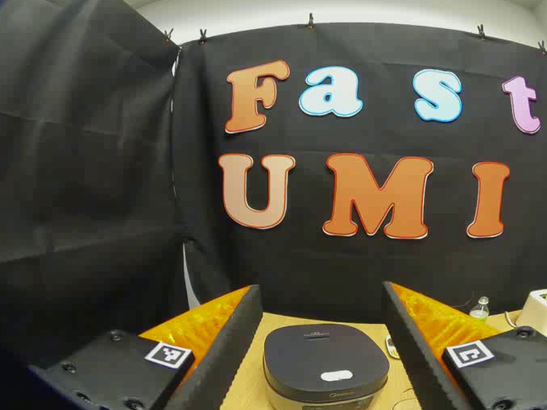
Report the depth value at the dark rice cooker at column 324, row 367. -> 35.9 cm.
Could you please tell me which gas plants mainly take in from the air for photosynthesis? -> Carbon dioxide
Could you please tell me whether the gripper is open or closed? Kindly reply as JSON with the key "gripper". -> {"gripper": "open"}
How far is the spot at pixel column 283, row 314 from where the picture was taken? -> 101.1 cm.
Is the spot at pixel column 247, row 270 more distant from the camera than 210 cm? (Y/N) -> N.
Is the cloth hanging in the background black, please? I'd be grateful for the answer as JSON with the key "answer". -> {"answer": "yes"}
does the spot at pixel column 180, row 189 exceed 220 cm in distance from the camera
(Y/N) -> N.
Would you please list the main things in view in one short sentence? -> I can see two gripper fingers with square markers, a dark-lidded appliance on a table, a small clear bottle, and colourful letters on a black cloth.
